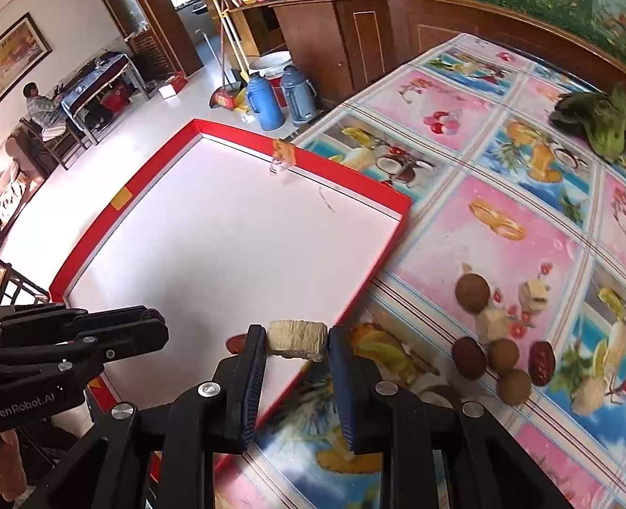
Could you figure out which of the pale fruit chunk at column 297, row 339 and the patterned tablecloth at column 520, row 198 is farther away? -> The patterned tablecloth is further.
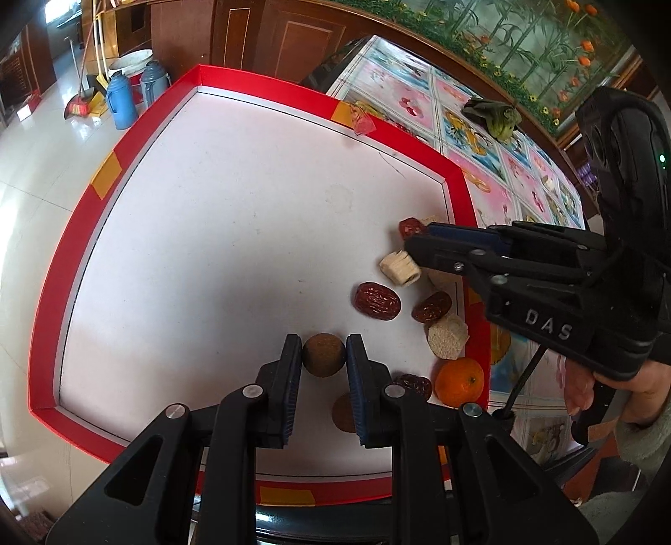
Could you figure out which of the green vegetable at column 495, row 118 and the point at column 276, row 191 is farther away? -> The green vegetable at column 495, row 118 is further.
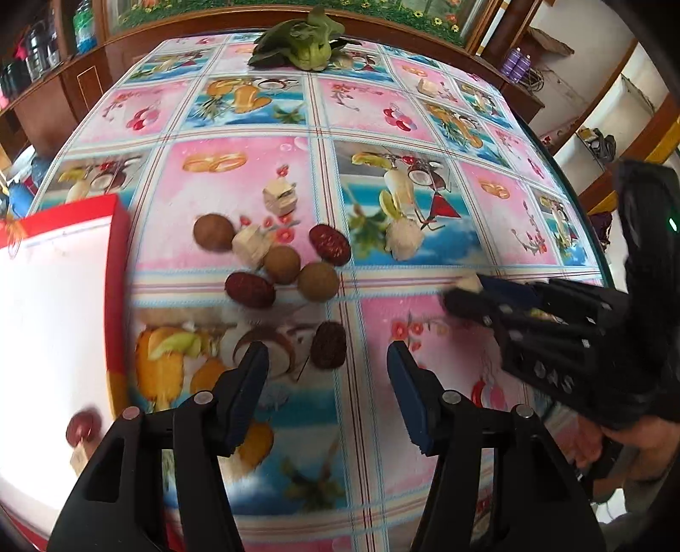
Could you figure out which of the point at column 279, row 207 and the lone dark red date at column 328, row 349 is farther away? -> The point at column 279, row 207 is further.
